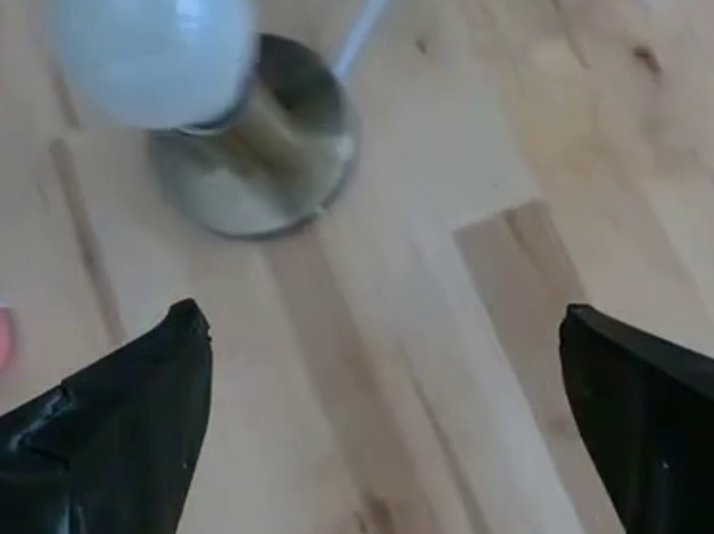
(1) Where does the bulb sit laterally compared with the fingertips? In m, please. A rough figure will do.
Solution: 0.06 left
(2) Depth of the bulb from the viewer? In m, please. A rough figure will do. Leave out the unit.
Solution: 0.16
